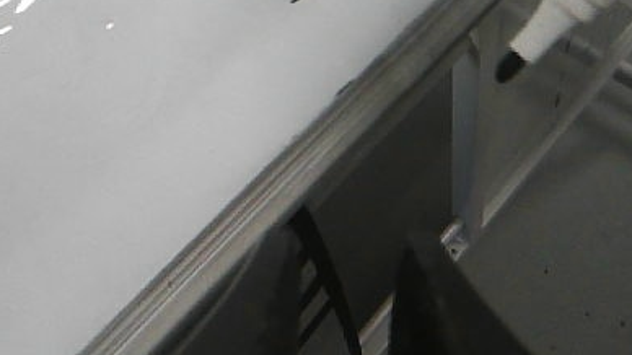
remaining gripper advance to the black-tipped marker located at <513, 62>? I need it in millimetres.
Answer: 67mm more.
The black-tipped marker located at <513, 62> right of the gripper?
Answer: yes
